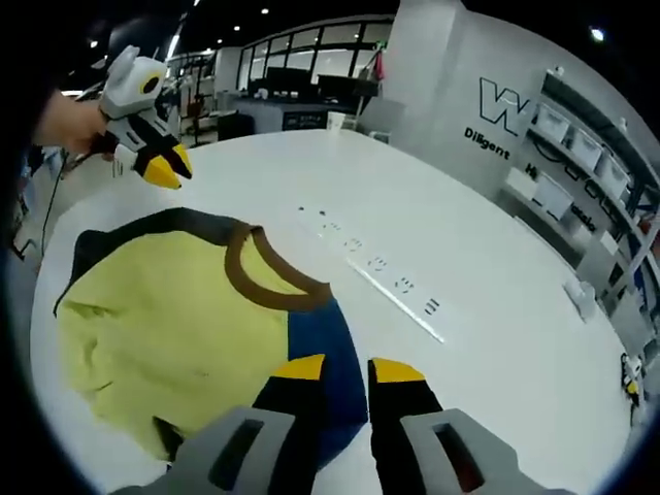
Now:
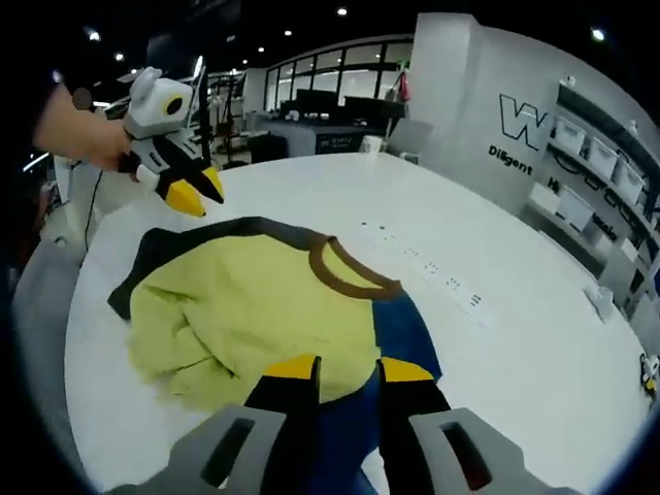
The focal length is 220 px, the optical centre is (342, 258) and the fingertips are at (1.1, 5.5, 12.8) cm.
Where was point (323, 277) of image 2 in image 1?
[237, 282]
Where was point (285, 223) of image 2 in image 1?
[209, 213]
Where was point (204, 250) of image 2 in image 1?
[123, 252]
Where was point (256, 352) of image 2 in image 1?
[160, 380]
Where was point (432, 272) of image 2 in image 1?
[378, 270]
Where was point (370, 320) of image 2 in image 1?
[284, 338]
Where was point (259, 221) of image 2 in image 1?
[181, 213]
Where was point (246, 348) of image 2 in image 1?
[151, 374]
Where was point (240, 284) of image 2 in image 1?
[153, 292]
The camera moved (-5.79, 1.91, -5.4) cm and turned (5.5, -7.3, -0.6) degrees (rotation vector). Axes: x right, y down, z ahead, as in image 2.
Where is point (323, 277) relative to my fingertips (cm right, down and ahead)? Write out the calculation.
In image 1: (237, 282)
Lens distortion: too large to triangulate
Depth by eye ≈ 26.7 cm
Right of the camera = (x - centre x) · depth / focal length = (323 - 342) · 26.7 / 220 = -2.3 cm
Down from the camera = (y - centre y) · depth / focal length = (277 - 258) · 26.7 / 220 = 2.3 cm
From the fingertips = (right, down, depth) - fingertips = (-2.3, 2.3, 26.7) - (1.1, 5.5, 12.8) = (-3.4, -3.2, 13.9) cm
Is that point where the fingertips would close? no
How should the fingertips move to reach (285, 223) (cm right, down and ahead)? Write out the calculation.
In image 1: (209, 213)
Lens distortion: too large to triangulate
Depth by eye ≈ 34.0 cm
Right of the camera ≈ -9.1 cm
Down from the camera ≈ -5.6 cm
From the fingertips = (right, down, depth) - fingertips = (-9.1, -5.6, 34.0) - (1.1, 5.5, 12.8) = (-10.2, -11.1, 21.2) cm
Is that point where the fingertips would close? no
